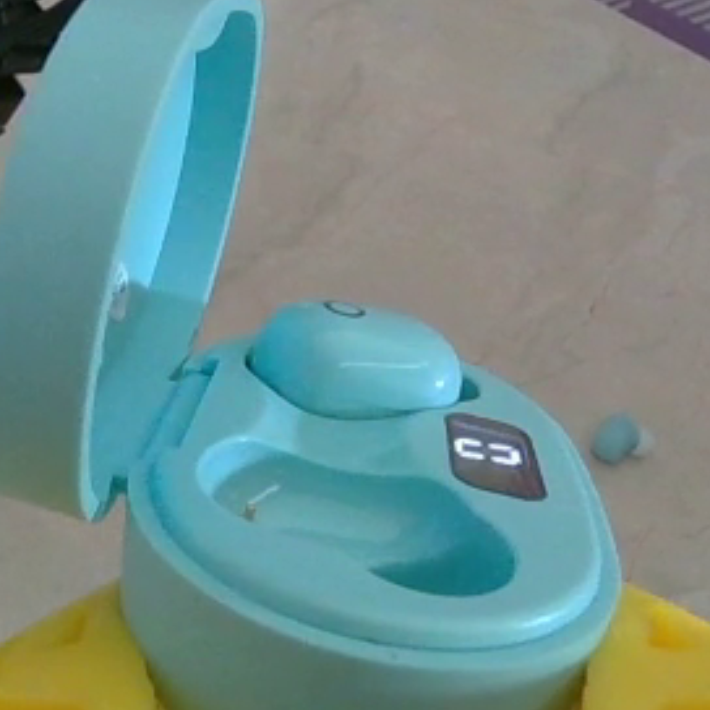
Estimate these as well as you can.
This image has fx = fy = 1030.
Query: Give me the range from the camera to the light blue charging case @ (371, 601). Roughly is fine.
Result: Estimated at 7 centimeters.
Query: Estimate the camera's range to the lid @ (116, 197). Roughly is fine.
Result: It's roughly 7 centimeters from the lens.
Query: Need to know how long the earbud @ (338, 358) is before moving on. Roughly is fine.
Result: Around 2 centimeters, longest side.
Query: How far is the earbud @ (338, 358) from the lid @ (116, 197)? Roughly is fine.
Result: It's about 4 centimeters.
